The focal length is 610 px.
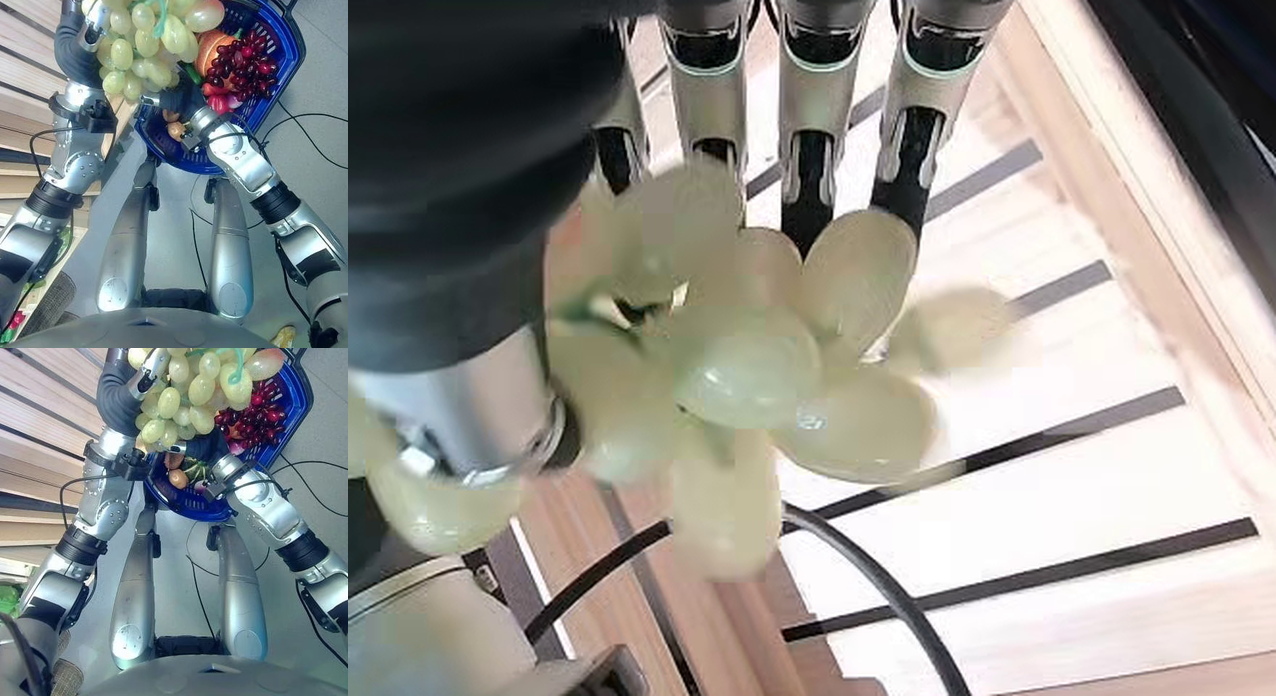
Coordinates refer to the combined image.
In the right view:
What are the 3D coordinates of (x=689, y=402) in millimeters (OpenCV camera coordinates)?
(-23, 10, 111)

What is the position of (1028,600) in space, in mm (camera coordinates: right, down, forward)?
(121, 142, 360)

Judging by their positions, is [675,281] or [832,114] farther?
[832,114]

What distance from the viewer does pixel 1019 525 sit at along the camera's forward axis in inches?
13.97

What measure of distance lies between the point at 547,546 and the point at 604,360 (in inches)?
11.27

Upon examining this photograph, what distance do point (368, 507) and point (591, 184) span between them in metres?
0.078

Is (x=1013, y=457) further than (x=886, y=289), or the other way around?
(x=1013, y=457)

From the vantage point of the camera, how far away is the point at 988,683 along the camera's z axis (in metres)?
0.378

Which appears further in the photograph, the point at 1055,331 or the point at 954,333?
the point at 1055,331

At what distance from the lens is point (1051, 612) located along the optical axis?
355 mm

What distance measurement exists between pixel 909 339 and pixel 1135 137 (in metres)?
0.129

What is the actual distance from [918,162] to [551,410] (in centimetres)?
9.7

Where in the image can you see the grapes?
(757, 366)

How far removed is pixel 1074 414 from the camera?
0.332 m

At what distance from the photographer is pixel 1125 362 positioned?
319 millimetres

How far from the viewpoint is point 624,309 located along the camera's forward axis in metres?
0.114

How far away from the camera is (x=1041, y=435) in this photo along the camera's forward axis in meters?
0.341

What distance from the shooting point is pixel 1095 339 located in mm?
323
